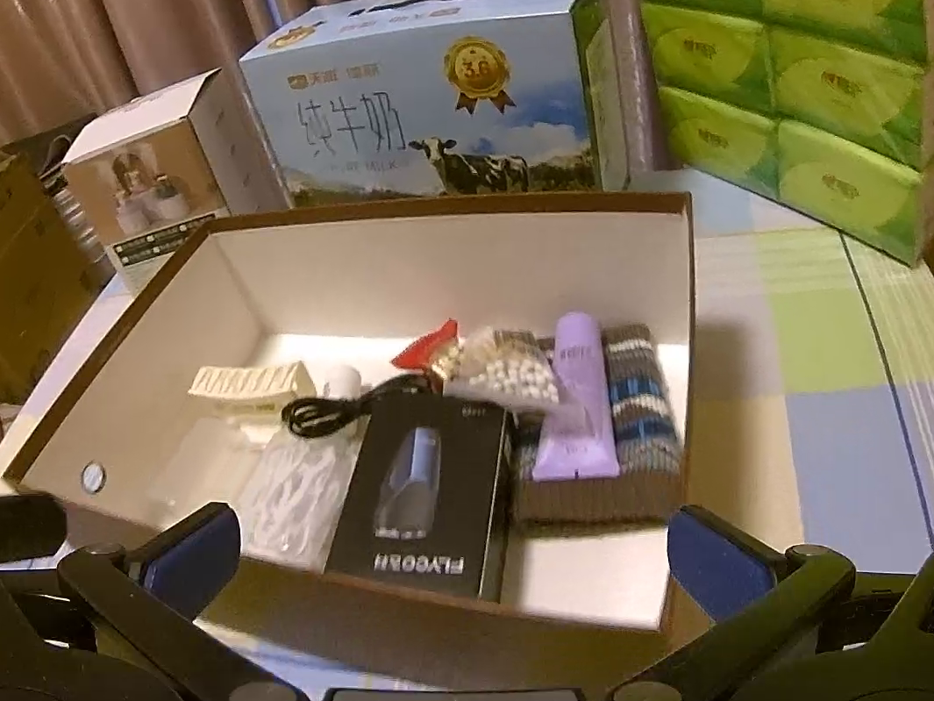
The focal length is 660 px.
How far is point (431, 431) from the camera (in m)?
0.352
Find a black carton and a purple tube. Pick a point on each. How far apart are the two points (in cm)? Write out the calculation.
Black carton: at (424, 511), depth ≈ 31.5 cm
Purple tube: at (575, 444), depth ≈ 34.4 cm
Difference across the image ≈ 8.5 cm
Depth difference = 34.4 - 31.5 = 2.9 cm
Total distance = √(difference across the image² + depth difference²) = √(8.5² + 2.9²) = 9.0 cm
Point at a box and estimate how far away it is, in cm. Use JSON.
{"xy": [473, 88], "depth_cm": 42.8}
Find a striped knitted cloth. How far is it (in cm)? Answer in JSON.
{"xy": [648, 491], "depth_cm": 31.8}
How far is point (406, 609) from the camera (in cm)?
21.2
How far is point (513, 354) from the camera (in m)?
0.363
